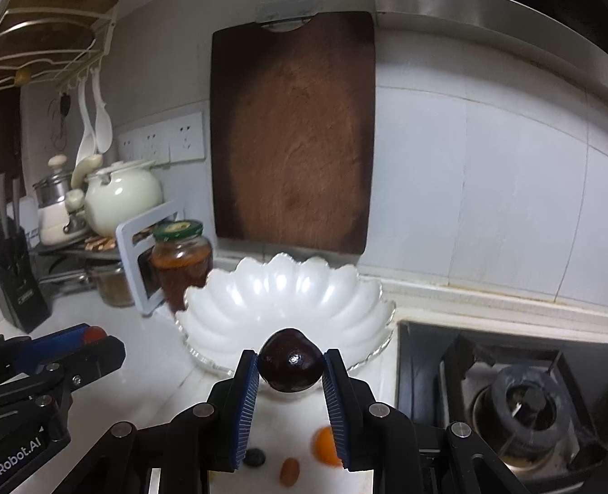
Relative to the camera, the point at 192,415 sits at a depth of 6.8 cm.
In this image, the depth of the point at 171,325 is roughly 40.7 cm.
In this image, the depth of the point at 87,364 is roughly 9.0 cm.
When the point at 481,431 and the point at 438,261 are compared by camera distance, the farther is the point at 438,261.
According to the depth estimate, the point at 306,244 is 45.3 cm from the camera.
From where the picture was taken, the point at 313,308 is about 44.1 cm away.
